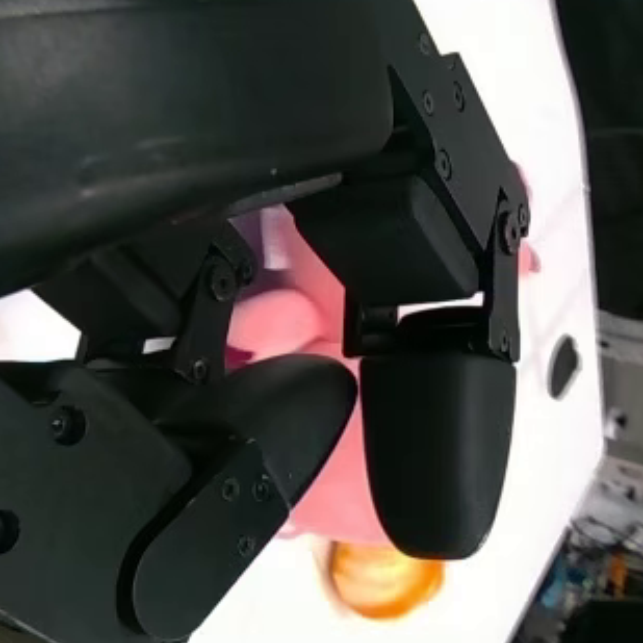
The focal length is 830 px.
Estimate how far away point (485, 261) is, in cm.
13.8
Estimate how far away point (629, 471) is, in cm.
155.6
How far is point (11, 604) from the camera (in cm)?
7.9
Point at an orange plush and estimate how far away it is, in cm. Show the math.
Position in the image: (386, 579)
Endpoints: (322, 566), (432, 598)
Span in the image = sqrt((432 - 322)**2 + (598 - 566)**2) = 115 px
Actual span ~ 6.9 cm
Distance from the camera = focal length * actual span / span in the image = 830 * 6.9 / 115 = 49.8 cm
